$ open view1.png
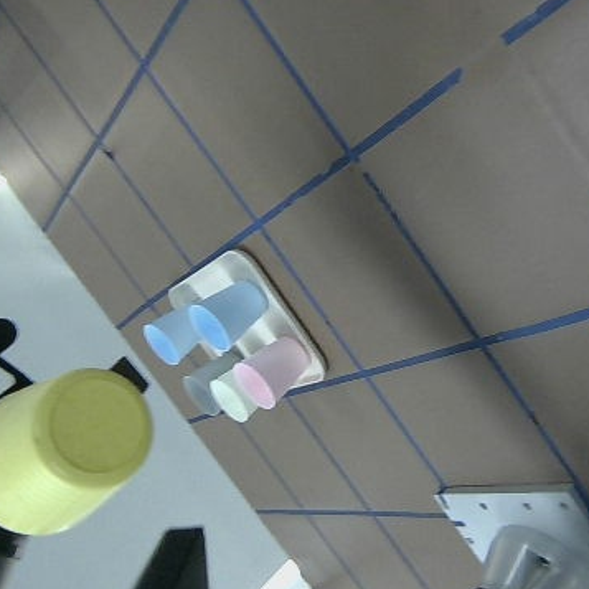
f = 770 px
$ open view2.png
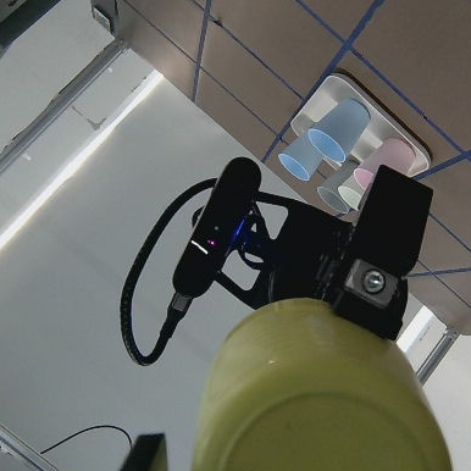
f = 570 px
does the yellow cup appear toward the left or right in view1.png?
left
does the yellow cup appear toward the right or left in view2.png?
right
